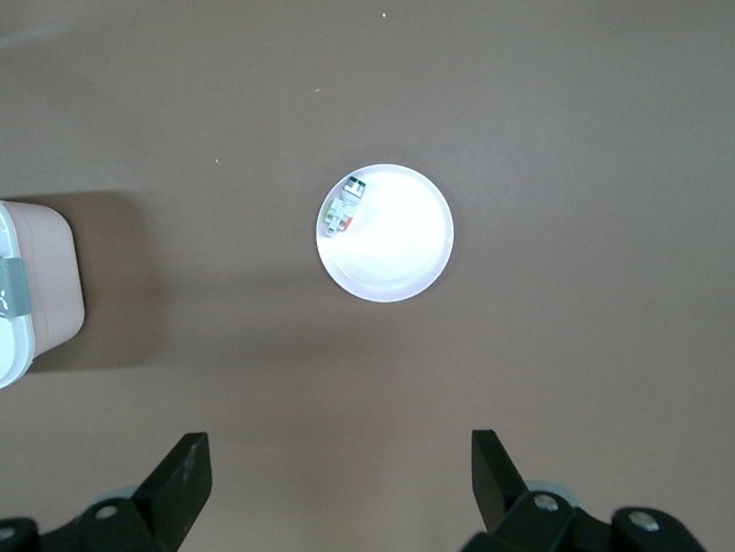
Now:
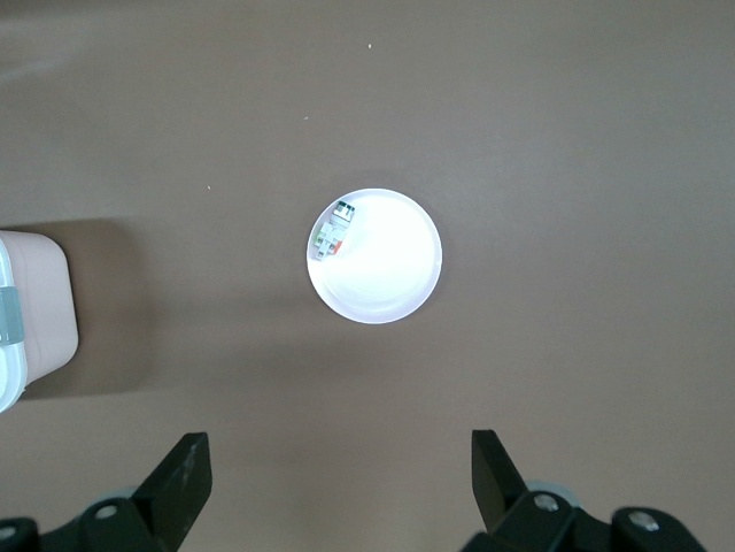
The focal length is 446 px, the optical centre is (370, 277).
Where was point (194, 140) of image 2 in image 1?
[202, 112]
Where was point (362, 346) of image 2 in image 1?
[370, 325]
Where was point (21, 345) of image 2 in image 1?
[28, 317]
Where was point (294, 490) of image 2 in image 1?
[300, 466]
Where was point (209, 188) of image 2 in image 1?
[217, 161]
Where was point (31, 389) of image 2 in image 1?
[39, 362]
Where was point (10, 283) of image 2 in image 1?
[16, 254]
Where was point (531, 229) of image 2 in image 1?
[544, 209]
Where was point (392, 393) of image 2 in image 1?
[399, 372]
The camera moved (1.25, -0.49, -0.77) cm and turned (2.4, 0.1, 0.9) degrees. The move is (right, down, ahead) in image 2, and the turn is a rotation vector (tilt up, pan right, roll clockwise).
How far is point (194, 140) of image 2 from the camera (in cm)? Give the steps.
In image 1: (202, 112)
Lens distortion: small
With the camera's turn undone = (202, 112) rotated by (-2.4, -0.1, -0.9) degrees = (201, 135)
Shift in x = 201 - 194 = 7 px, too small to triangulate
Estimated depth ≈ 62.2 cm
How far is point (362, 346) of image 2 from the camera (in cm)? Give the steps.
In image 1: (370, 325)
Lens distortion: small
With the camera's turn undone = (370, 325) rotated by (-2.4, -0.1, -0.9) degrees = (370, 344)
Shift in x = 370 - 362 = 8 px, too small to triangulate
Estimated depth ≈ 63.9 cm
